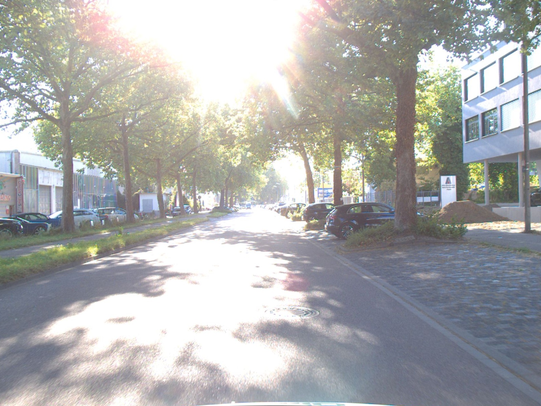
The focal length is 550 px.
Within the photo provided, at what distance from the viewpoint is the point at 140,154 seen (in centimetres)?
5608

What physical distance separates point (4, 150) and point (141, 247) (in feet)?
140

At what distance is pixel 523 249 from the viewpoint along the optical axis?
13.8 meters

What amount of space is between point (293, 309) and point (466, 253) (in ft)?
25.3

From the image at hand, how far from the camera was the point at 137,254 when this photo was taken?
1742cm

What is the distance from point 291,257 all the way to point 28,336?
928cm

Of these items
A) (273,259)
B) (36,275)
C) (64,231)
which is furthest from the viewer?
(64,231)

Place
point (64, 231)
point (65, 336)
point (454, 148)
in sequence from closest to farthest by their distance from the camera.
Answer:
point (65, 336) → point (64, 231) → point (454, 148)

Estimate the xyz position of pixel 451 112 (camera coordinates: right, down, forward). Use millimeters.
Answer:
(23142, -11024, 69541)

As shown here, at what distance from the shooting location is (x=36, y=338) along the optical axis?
21.1ft

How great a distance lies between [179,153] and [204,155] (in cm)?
310

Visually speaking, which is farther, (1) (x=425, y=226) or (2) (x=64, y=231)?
(2) (x=64, y=231)

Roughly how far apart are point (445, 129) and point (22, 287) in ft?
227

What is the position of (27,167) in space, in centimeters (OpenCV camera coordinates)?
(-2581, -362, 5813)

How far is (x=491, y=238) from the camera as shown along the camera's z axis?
16547mm

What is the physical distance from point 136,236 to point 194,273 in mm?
12446

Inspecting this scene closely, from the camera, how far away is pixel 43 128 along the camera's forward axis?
39.3 m

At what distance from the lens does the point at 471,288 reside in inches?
360

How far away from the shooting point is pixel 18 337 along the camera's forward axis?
6.52 m

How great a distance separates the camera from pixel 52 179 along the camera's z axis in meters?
65.6

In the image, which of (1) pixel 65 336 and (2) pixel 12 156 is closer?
(1) pixel 65 336

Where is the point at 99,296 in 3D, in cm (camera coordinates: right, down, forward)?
(-288, 150, 919)

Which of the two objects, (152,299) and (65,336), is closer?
(65,336)
